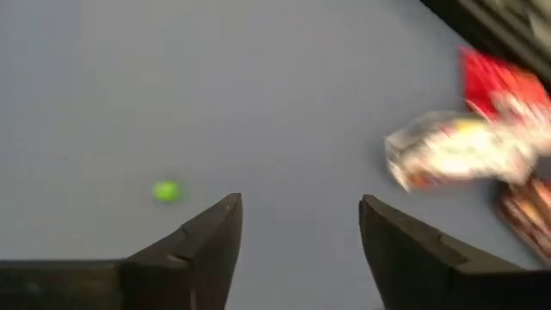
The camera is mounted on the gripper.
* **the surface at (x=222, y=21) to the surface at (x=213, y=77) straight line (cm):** 4.1
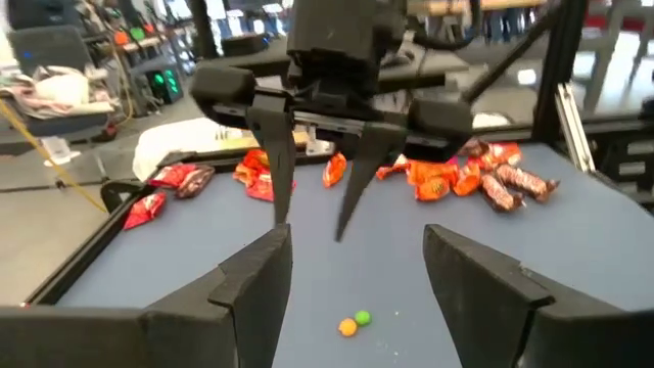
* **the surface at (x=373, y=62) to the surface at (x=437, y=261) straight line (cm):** 13.0
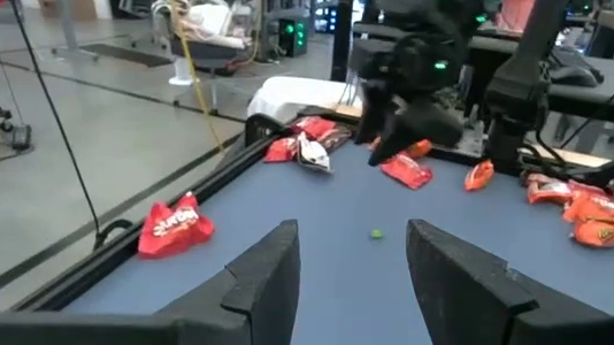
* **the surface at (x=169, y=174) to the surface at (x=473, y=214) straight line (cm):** 206.1
